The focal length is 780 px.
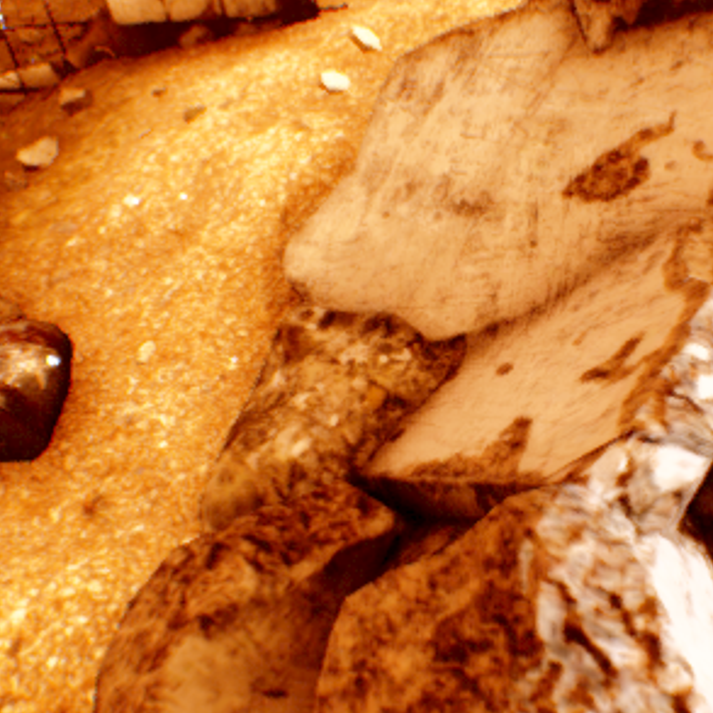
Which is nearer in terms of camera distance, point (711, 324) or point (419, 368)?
point (711, 324)

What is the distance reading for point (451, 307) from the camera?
475 cm

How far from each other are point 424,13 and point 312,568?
611 cm

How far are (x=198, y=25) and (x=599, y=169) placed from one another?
207 inches

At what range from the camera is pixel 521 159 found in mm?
4859

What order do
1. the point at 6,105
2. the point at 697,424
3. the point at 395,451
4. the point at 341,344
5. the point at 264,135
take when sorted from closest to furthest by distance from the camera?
the point at 697,424 → the point at 395,451 → the point at 341,344 → the point at 264,135 → the point at 6,105

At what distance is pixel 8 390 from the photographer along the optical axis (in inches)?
212

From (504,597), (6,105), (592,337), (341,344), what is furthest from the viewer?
(6,105)

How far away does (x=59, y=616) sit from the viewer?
4735 millimetres

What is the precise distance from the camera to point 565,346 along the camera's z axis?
3.68 meters

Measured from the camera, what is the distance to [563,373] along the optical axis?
3450mm

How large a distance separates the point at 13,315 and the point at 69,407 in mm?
1251

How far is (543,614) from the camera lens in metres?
2.27

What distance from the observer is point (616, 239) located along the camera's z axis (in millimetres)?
4226

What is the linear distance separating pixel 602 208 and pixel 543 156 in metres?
0.61

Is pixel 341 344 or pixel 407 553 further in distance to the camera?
pixel 341 344

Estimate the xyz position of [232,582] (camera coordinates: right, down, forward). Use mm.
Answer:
(-482, 950, 3395)

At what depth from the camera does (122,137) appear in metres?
7.68

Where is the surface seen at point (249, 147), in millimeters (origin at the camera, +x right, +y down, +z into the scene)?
(-790, -1692, 6643)

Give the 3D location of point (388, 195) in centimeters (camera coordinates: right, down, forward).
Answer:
(27, -110, 544)

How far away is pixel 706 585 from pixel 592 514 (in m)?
0.58

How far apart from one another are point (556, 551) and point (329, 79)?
577cm

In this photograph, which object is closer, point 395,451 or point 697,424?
point 697,424
